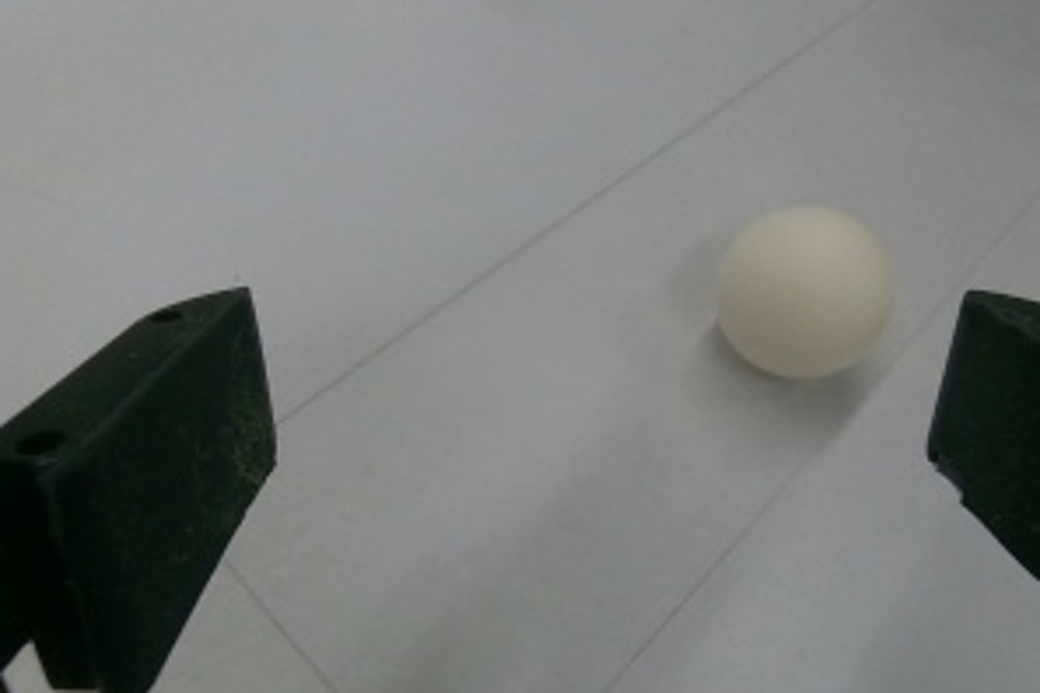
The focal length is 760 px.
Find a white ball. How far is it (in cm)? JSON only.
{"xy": [807, 271], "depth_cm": 16.4}
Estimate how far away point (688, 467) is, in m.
0.174
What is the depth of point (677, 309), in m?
0.199
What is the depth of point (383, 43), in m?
0.253
